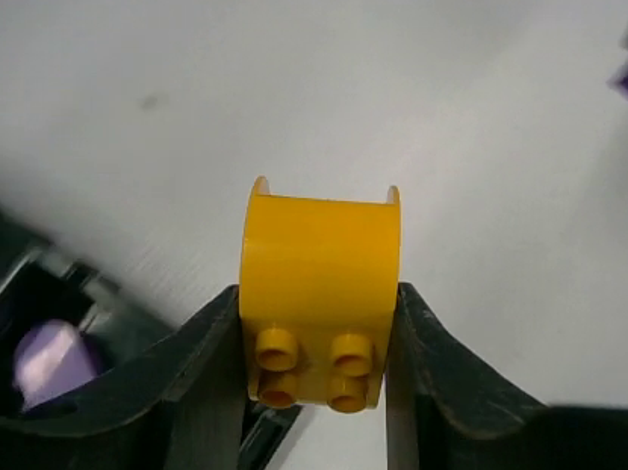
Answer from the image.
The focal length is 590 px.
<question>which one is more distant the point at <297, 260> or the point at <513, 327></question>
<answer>the point at <513, 327></answer>
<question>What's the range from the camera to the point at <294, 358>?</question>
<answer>around 0.123 m</answer>
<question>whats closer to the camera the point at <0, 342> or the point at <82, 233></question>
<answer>the point at <0, 342></answer>
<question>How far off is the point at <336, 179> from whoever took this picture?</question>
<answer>around 0.428 m</answer>
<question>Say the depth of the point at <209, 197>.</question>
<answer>around 0.421 m</answer>
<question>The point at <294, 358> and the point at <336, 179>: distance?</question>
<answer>around 0.313 m</answer>
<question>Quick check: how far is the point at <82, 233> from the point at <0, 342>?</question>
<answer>around 0.098 m</answer>
